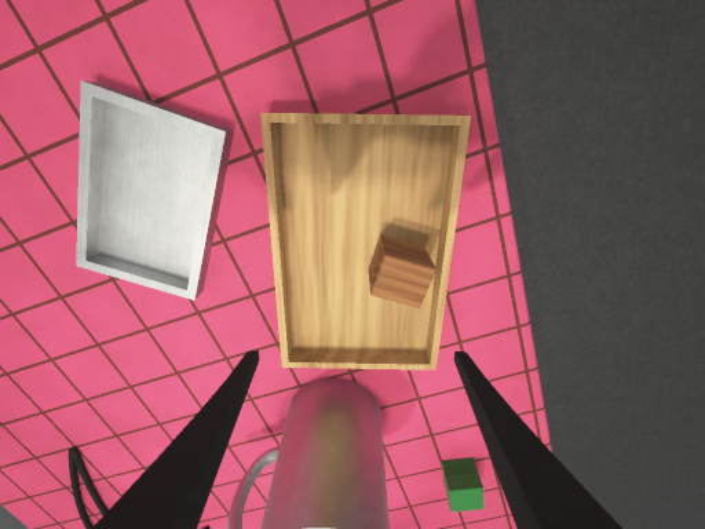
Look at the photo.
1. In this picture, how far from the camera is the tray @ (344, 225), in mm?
I'd say 227mm.
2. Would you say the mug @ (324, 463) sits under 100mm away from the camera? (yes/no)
no
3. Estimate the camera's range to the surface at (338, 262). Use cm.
The depth is 23.8cm.
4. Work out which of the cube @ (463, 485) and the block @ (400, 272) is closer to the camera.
Should be the block.
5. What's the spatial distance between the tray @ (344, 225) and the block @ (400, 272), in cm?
Around 5.4cm, point to point.
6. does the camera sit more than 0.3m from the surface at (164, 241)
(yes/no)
no
